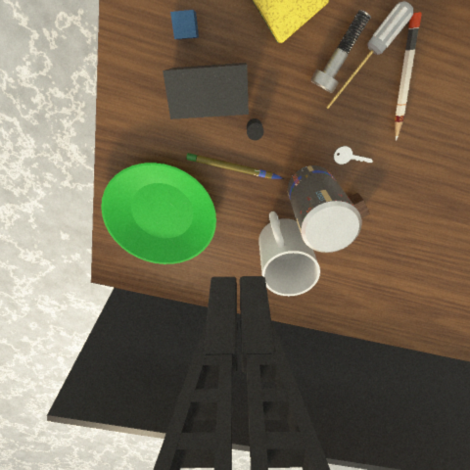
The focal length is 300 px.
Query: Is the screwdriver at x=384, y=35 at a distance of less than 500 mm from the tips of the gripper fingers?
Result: Yep
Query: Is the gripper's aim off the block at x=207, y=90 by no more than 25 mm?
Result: Nope
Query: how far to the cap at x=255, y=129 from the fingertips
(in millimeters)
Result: Around 296 mm
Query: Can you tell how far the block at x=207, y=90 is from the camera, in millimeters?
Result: Around 319 mm
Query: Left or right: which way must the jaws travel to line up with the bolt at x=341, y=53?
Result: Right
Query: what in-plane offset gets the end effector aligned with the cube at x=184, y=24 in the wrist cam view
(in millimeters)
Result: Left: 54 mm, up: 106 mm
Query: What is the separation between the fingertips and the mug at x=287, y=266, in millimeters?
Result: Around 380 mm
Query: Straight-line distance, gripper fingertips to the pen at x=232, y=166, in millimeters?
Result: Around 320 mm
